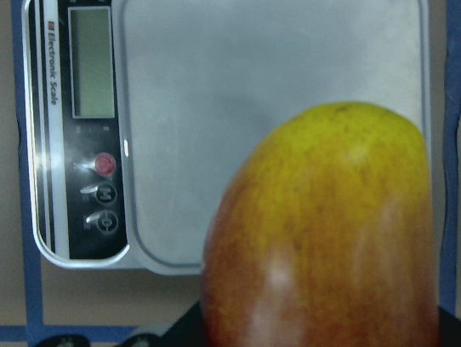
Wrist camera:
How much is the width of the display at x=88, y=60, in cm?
2.0 centimeters
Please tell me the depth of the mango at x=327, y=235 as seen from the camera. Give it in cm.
10.2 centimeters
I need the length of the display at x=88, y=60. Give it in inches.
2.1 inches
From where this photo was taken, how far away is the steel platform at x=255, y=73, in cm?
18.1 centimeters
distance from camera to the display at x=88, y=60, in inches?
7.6 inches
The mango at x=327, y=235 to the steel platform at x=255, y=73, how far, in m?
0.099 meters
